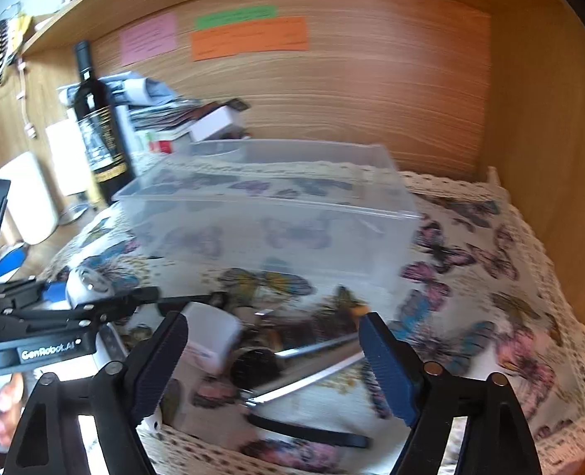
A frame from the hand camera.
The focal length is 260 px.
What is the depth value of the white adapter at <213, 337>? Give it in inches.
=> It's about 5.2 inches away.
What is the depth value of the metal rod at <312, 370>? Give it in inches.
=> It's about 5.6 inches away.
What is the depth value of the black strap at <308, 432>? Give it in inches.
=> It's about 4.4 inches away.
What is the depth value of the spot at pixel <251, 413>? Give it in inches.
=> It's about 4.9 inches away.
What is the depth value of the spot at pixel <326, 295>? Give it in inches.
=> It's about 7.9 inches away.
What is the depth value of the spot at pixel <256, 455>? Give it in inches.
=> It's about 4.0 inches away.
